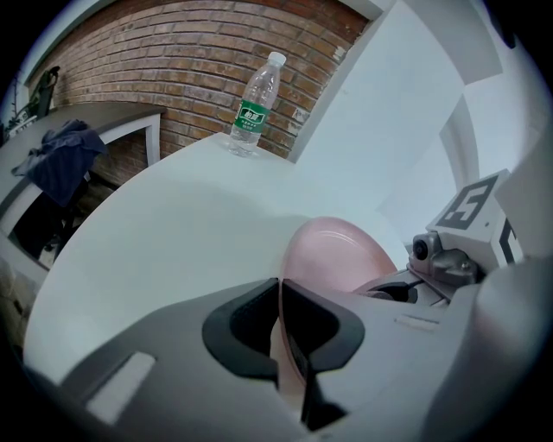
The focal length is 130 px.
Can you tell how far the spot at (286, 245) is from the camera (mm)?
168

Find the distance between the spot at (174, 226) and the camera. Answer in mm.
114

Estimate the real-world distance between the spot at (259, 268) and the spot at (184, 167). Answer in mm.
196

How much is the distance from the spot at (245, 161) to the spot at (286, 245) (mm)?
206

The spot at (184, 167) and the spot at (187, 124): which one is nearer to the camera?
spot at (184, 167)

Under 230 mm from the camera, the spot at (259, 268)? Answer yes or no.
Yes

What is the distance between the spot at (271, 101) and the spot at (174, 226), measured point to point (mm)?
278

